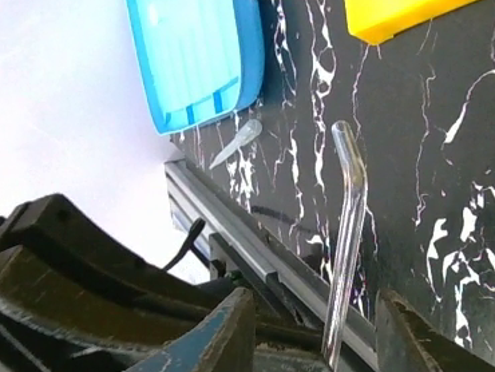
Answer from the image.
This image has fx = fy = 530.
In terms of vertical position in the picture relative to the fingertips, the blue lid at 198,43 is further up.
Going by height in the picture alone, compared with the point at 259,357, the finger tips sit higher.
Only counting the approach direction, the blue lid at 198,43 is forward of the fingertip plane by 321 mm.
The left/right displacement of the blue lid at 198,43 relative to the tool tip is 101 mm to the left.
